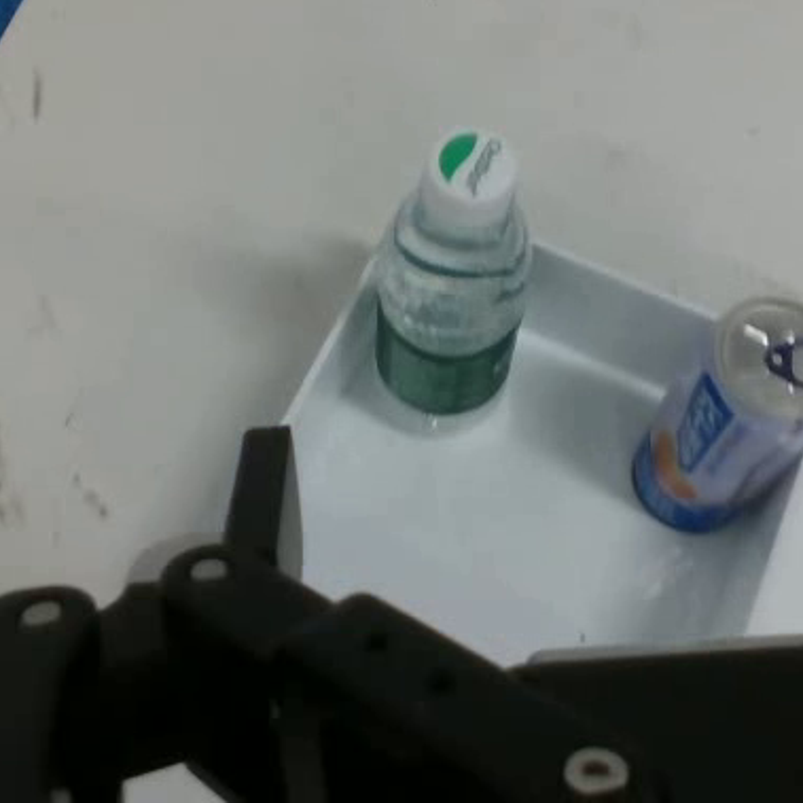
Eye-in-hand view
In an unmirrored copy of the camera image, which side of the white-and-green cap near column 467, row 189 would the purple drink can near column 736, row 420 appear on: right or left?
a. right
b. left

a

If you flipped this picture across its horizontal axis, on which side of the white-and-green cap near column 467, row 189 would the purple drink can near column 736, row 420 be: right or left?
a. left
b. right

b

